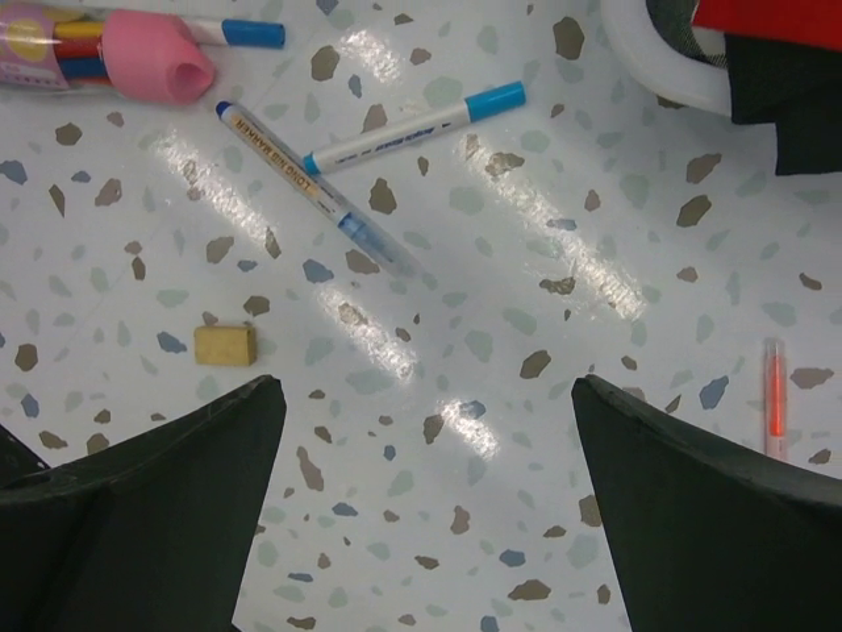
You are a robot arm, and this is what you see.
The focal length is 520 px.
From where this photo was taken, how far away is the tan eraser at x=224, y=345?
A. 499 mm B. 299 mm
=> B. 299 mm
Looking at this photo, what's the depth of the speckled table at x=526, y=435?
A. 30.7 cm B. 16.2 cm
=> A. 30.7 cm
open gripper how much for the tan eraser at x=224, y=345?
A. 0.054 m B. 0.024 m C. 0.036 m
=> B. 0.024 m
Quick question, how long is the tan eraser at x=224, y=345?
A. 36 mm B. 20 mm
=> A. 36 mm
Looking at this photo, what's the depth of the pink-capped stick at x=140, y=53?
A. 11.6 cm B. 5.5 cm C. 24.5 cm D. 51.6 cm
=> C. 24.5 cm
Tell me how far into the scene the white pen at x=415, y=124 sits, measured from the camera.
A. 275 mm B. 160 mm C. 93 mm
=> A. 275 mm
